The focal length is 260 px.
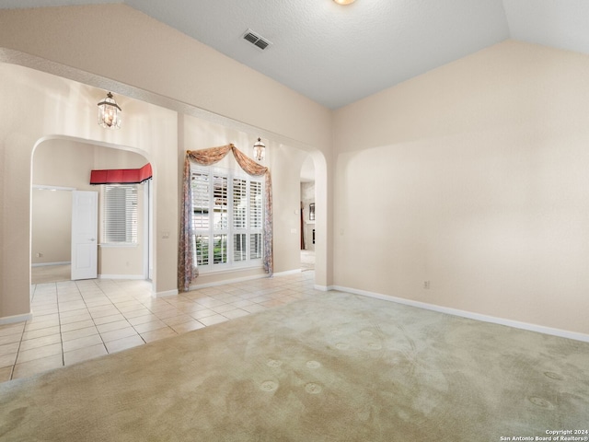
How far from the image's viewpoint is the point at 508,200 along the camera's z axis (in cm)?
324

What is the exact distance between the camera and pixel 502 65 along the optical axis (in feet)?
10.8

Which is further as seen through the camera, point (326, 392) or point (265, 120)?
point (265, 120)

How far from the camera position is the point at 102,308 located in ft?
13.3

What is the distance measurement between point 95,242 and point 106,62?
542cm

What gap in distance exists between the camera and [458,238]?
3.60 m

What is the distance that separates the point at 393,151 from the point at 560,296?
109 inches

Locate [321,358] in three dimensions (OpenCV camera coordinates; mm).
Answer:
(253, 1284, 2439)

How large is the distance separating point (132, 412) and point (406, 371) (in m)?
2.09

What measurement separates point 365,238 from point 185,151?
387 cm

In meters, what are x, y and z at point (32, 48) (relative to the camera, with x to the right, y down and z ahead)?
(-2.08, -1.37, 2.08)

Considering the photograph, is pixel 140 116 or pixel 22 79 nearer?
pixel 22 79

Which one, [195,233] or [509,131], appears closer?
[509,131]

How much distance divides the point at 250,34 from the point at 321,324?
3.56 m

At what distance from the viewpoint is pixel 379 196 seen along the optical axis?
4.43m

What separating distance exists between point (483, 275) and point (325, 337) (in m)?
2.26

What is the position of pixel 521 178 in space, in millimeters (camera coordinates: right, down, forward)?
(2748, -518, 3166)

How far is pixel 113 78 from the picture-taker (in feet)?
7.98

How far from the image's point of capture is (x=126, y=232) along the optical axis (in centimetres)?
646

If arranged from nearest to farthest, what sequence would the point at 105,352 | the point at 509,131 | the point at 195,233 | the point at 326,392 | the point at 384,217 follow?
the point at 326,392 → the point at 105,352 → the point at 509,131 → the point at 384,217 → the point at 195,233

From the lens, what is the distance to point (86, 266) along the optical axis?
6246mm

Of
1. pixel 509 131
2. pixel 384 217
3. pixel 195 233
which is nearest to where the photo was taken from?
pixel 509 131

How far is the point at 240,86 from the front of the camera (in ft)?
11.4
